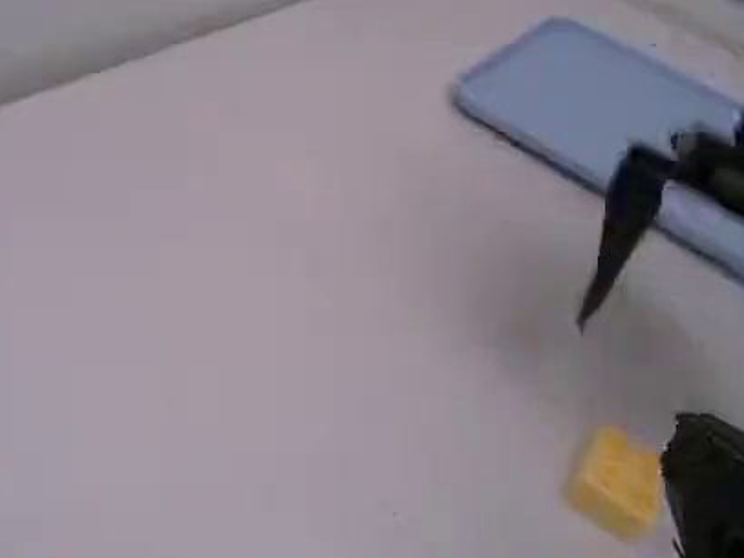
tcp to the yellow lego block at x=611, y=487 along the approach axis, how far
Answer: 15.1 centimetres.
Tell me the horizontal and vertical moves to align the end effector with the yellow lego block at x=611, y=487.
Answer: 12.6 centimetres to the right, then 17.6 centimetres down.
